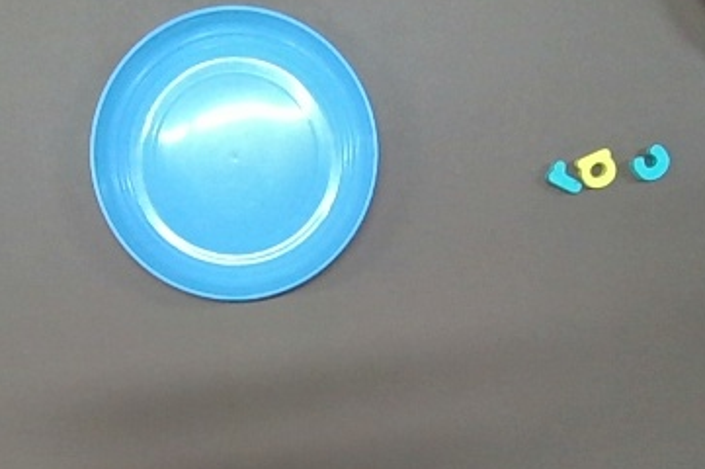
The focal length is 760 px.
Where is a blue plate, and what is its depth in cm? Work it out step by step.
Location: (233, 126)
Edges: (132, 51), (336, 255)
Span in the image = sqrt((336 - 132)**2 + (255 - 51)**2) = 288 px
Real span ~ 19.8 cm
Distance from the camera = focal length * real span / span in the image = 760 * 19.8 / 288 = 52.2 cm
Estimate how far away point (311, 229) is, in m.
0.544
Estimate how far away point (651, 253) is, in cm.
55.2
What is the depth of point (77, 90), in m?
0.537
